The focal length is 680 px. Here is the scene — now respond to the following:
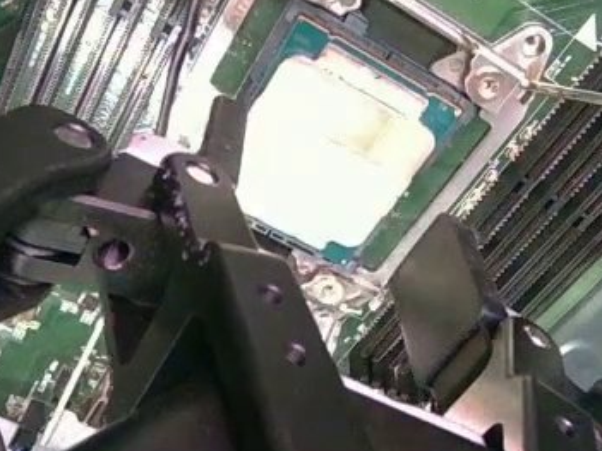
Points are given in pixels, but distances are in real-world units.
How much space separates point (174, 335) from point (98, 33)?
92 mm

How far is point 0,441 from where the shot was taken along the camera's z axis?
20.9 centimetres

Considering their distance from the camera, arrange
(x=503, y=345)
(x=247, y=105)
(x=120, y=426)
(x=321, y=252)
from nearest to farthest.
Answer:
(x=120, y=426) < (x=503, y=345) < (x=247, y=105) < (x=321, y=252)

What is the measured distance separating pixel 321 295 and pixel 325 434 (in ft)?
0.401

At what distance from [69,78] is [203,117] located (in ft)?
0.110

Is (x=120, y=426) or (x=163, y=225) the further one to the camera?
(x=163, y=225)

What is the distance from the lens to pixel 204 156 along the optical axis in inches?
5.01

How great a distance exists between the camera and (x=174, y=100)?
16.7 cm

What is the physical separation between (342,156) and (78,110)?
0.218ft

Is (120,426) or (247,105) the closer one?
(120,426)

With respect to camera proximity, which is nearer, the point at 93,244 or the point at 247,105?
the point at 93,244

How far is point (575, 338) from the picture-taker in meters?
0.198

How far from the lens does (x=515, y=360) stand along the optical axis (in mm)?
111

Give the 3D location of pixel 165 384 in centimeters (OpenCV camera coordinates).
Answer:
(-1.9, 2.2, 9.5)

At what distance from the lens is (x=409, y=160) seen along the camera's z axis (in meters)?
0.167

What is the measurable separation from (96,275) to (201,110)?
0.075 metres

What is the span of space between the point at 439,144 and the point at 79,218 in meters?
0.098

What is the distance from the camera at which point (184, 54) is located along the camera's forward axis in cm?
16.1

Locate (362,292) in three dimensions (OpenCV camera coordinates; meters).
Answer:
(0.018, 0.019, 0.195)

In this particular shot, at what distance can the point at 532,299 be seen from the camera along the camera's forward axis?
0.649 feet

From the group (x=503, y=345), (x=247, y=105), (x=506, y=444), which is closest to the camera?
(x=506, y=444)

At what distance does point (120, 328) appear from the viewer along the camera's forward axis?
4.14 inches

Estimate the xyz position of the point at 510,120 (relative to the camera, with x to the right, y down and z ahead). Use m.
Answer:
(0.052, -0.026, 0.169)
